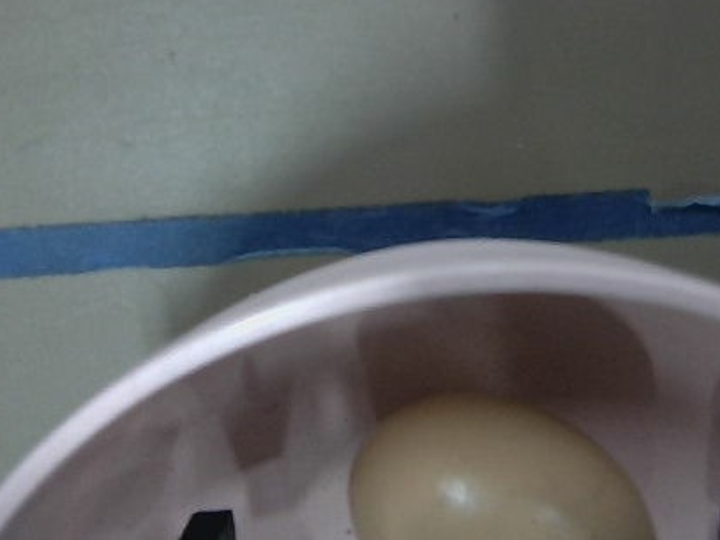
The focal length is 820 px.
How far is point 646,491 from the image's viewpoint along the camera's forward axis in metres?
0.16

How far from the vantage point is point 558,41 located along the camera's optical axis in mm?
146

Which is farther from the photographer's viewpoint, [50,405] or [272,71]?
[50,405]

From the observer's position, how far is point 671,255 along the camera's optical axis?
157 millimetres

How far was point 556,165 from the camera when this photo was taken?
0.500 feet

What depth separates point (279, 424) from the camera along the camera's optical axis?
16.0cm

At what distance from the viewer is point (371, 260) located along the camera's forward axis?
0.501 ft

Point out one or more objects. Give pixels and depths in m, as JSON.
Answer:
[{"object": "tan egg", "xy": [509, 526], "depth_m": 0.136}]

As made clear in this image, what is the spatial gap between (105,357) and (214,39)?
0.07 meters

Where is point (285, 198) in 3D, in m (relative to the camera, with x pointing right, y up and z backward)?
(-0.014, 0.014, -0.156)

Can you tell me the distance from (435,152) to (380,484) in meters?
0.06

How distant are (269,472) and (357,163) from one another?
6.3 cm

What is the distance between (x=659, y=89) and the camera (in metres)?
0.15

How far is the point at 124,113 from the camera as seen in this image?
0.503 feet

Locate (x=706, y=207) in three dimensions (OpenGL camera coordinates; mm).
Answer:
(67, 12, -154)

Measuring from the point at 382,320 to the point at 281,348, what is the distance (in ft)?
0.06
